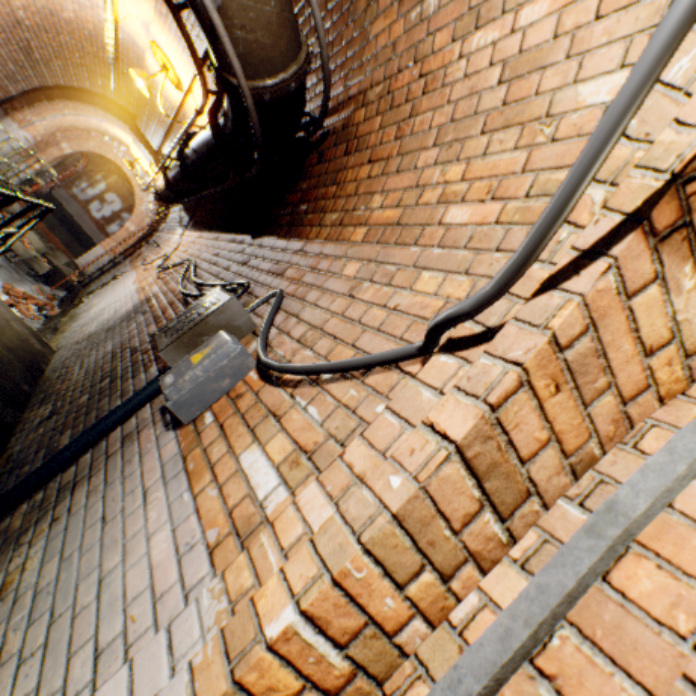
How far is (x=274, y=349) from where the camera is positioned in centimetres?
220

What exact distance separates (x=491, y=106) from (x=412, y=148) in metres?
0.50

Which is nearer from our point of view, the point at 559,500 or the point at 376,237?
the point at 559,500

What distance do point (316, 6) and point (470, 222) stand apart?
1.54m

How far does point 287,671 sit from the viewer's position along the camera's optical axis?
820 millimetres

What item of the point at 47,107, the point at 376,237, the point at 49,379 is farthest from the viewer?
the point at 47,107

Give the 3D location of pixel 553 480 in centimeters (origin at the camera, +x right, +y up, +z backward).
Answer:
(43, -28, -100)

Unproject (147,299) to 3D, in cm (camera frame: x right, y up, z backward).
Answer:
(-234, 56, -573)

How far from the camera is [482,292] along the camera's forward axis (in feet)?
3.38

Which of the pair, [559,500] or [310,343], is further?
[310,343]

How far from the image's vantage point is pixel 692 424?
964 millimetres

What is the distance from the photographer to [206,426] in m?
2.01

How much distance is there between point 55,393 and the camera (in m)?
4.37

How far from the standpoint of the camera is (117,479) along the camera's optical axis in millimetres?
2119

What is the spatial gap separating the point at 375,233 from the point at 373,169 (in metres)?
0.51

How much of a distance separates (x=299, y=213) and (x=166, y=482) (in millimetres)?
2086

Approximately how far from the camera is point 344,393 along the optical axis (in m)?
1.55

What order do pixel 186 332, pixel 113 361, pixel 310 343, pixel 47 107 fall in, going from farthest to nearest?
1. pixel 47 107
2. pixel 113 361
3. pixel 186 332
4. pixel 310 343

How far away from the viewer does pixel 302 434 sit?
1.53m

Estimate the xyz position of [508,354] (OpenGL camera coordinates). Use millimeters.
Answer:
(315, -12, -938)

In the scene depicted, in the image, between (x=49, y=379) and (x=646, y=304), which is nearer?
(x=646, y=304)

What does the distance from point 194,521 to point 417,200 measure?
4.84 feet

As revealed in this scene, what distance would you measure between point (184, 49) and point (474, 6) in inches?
223
